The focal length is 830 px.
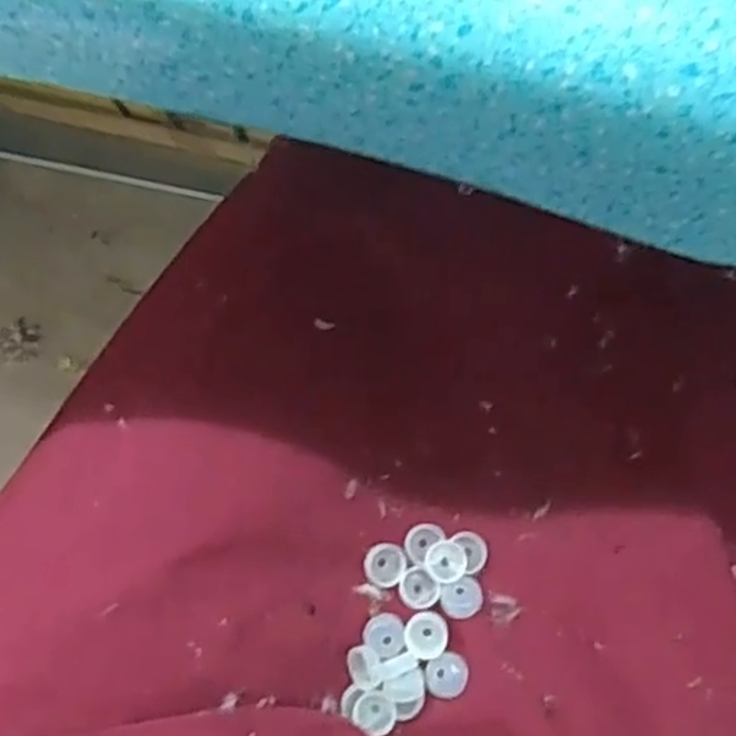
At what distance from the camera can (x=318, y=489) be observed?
0.33m

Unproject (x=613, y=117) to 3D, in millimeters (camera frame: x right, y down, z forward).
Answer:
(51, -52, 169)

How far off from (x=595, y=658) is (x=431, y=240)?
0.18m

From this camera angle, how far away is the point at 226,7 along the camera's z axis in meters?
0.17

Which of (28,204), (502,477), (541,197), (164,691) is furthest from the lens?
(28,204)

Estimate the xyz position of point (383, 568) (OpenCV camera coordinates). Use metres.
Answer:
(0.007, 0.082, 0.337)

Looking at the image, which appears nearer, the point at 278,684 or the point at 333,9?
the point at 333,9

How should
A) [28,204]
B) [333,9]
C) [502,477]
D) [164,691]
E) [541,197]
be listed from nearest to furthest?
[333,9] → [541,197] → [164,691] → [502,477] → [28,204]

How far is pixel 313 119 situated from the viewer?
188 mm

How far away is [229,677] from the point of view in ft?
1.00

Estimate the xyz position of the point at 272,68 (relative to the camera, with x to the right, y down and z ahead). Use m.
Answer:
(-0.020, -0.064, 0.175)

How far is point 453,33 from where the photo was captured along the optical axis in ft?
0.54

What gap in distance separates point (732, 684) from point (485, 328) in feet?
0.54

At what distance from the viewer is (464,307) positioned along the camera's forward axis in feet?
1.15

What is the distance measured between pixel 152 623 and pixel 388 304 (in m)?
0.15

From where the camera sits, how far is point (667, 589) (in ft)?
1.01

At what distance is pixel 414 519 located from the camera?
1.120 ft

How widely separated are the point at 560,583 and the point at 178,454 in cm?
15.6

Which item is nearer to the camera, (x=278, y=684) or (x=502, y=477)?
(x=278, y=684)

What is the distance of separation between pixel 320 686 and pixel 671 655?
0.431ft

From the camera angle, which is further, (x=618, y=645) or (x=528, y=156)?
(x=618, y=645)

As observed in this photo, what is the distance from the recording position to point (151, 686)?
11.49 inches

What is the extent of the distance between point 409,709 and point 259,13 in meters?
0.26
